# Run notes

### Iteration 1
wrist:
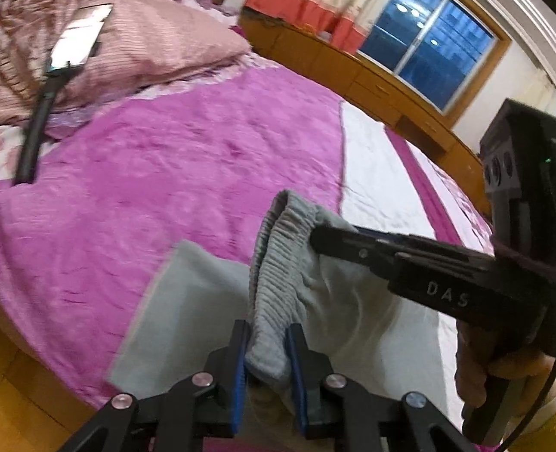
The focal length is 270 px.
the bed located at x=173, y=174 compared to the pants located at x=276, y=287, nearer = pants
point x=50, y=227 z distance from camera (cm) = 16.1

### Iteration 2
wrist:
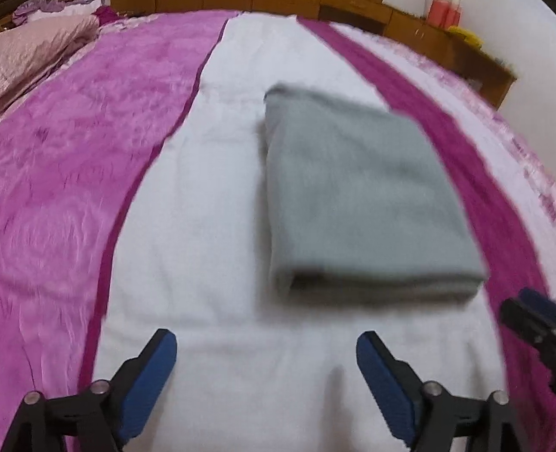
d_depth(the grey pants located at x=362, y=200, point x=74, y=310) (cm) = 4.6
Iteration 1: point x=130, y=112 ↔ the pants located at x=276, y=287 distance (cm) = 37.7
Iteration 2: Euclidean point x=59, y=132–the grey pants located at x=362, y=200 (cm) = 33.6
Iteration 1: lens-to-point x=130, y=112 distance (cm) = 34.3
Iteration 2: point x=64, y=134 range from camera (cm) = 22.3
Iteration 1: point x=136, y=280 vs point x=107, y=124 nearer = point x=136, y=280
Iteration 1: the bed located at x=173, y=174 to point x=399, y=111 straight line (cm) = 238.7
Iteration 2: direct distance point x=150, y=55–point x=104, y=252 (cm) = 47.2
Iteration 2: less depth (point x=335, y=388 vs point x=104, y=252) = point x=335, y=388
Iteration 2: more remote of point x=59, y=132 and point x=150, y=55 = point x=150, y=55
